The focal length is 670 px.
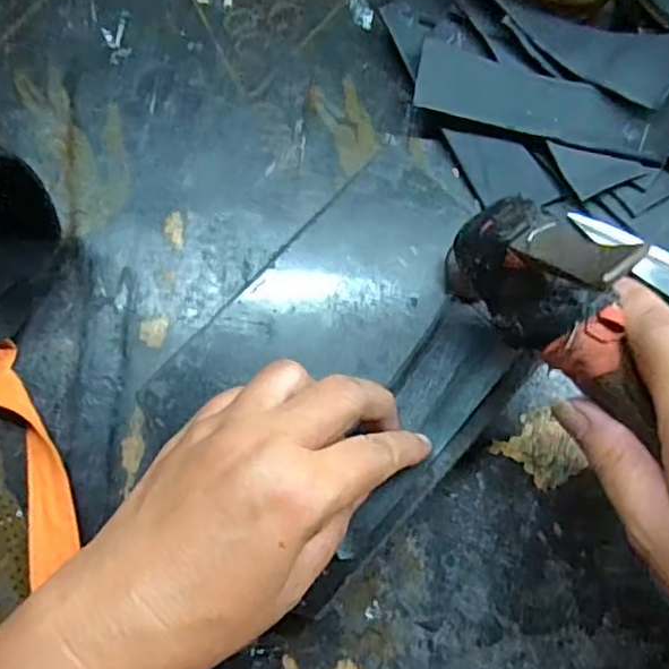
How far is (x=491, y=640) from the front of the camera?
296mm

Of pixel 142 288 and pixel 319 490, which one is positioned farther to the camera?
pixel 142 288

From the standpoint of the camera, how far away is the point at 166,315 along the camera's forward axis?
0.344 metres

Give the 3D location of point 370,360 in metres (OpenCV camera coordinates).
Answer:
(0.017, 0.013, 0.313)

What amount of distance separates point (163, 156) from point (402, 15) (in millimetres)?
153

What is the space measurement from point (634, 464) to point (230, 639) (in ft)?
0.520

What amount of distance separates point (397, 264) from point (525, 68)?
0.422 ft

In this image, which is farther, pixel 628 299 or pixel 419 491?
pixel 419 491

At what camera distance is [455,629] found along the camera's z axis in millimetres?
298

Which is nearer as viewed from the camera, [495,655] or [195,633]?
[195,633]

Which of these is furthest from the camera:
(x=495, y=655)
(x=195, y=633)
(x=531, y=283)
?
(x=495, y=655)

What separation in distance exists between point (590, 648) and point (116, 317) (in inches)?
10.97

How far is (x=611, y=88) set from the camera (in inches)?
13.62

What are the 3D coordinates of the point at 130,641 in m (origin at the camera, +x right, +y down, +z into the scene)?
(-0.066, 0.099, 0.208)

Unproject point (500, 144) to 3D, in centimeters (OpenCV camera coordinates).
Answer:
(8.8, -10.0, 36.0)

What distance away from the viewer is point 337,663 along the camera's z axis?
0.961 ft

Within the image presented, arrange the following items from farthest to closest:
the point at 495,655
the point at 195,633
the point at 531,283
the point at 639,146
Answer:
the point at 639,146 > the point at 495,655 > the point at 531,283 > the point at 195,633

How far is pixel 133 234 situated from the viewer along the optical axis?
35.9 centimetres

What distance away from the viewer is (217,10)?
1.300 feet

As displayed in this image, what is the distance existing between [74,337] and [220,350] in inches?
3.30

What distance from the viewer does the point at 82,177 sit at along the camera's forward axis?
0.368m

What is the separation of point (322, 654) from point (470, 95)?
11.26 inches

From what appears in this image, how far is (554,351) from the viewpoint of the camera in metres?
0.256
